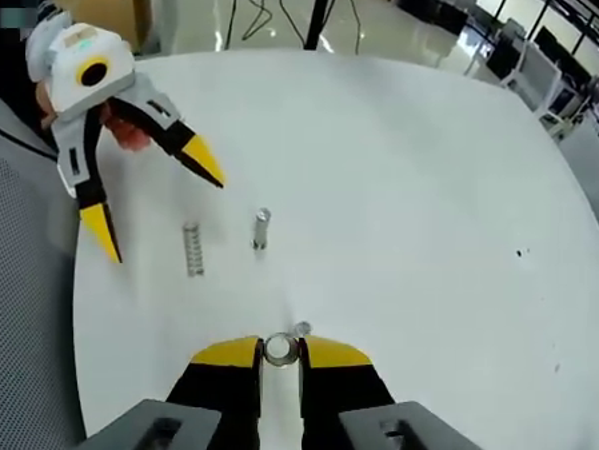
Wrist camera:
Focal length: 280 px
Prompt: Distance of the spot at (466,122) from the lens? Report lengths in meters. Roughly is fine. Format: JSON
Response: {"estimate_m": 0.49}

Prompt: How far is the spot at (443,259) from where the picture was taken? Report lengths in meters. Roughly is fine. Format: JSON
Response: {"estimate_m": 0.32}

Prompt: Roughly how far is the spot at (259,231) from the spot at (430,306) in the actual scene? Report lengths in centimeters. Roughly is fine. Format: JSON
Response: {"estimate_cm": 20}

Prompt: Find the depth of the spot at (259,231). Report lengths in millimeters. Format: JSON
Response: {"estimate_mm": 247}

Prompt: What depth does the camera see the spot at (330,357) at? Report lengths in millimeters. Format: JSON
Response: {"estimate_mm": 92}

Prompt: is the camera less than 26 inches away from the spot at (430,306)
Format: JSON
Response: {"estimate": true}

